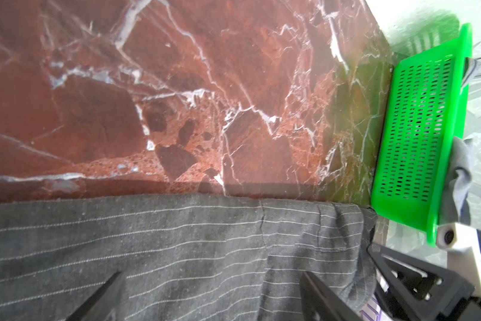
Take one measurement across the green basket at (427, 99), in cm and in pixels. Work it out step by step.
Real size ≈ 31.3 cm
Edges: (406, 224), (438, 45)
Apparent size = sqrt((438 - 406)^2 + (224 - 45)^2) = 182 px
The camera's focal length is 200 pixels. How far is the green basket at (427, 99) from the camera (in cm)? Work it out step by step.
Depth = focal length * real size / apparent size = 200 * 31.3 / 182 = 34.4 cm
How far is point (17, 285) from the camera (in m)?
0.089
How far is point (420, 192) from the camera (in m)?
0.343
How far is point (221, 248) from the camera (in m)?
0.158
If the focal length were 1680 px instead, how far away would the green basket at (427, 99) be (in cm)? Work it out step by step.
Depth = focal length * real size / apparent size = 1680 * 31.3 / 182 = 288.9 cm
